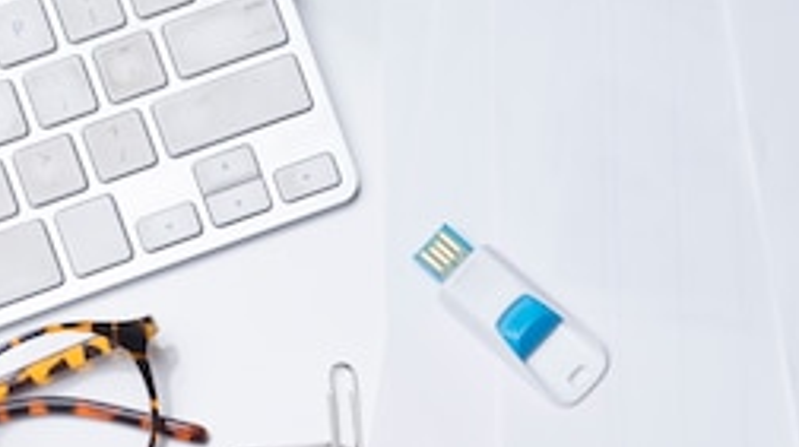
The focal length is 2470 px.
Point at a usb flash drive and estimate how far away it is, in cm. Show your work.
Position in the image: (515, 318)
Edges: (429, 239), (591, 388)
Size in the image = sqrt((591 - 429)^2 + (388 - 239)^2) = 220 px
Real size ≈ 5.6 cm
Distance from the camera = focal length * real size / size in the image = 2470 * 5.6 / 220 = 62.9 cm
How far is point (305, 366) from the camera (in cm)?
63.5
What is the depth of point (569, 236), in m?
0.64
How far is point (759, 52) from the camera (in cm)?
64.3
